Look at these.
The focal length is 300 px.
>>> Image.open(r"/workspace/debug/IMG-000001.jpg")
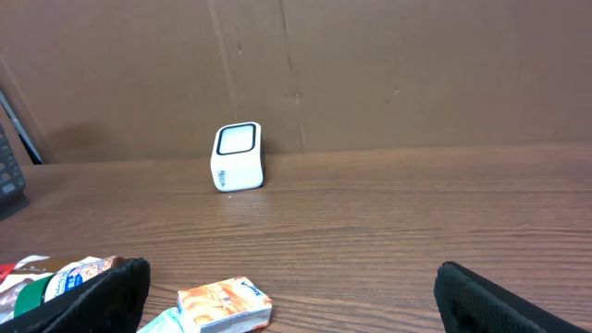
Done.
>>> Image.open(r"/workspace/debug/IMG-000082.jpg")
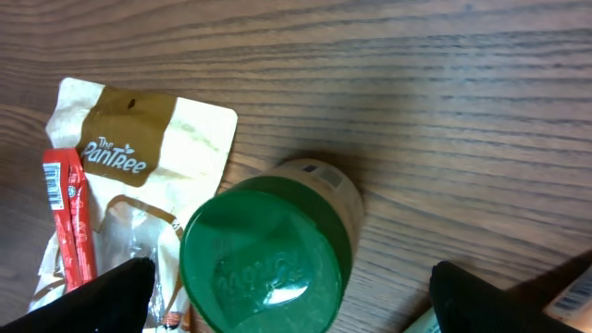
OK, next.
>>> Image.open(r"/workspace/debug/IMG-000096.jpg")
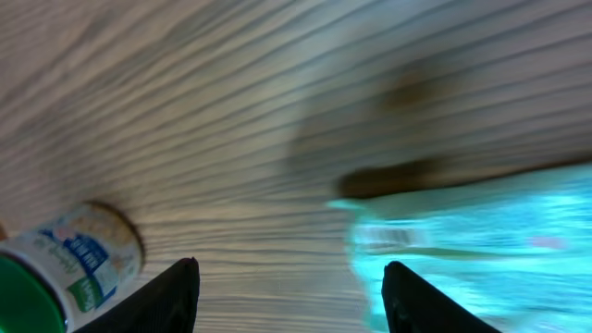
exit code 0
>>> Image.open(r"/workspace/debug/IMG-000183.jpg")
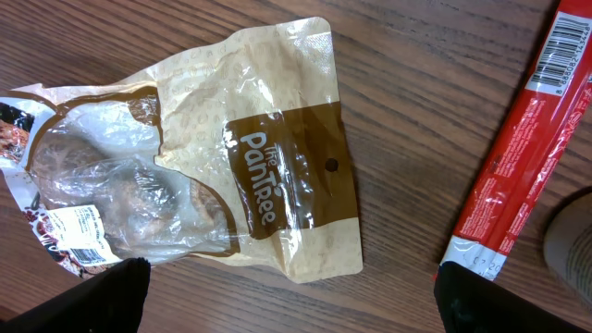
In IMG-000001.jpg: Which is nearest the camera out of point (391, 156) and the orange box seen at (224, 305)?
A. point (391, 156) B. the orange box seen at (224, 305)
B
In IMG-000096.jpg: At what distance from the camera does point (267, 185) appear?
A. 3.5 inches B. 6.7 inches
B
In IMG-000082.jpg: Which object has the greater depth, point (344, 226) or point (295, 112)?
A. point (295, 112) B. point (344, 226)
A
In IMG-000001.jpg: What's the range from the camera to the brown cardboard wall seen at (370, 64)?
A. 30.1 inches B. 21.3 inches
B
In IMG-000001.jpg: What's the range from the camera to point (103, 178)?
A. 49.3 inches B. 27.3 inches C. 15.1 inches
B
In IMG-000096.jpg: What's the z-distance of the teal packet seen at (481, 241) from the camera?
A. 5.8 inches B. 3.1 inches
A
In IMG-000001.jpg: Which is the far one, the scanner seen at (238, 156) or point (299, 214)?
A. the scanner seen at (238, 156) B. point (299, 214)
A
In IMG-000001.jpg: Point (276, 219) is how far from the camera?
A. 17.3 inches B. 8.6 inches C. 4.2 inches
A
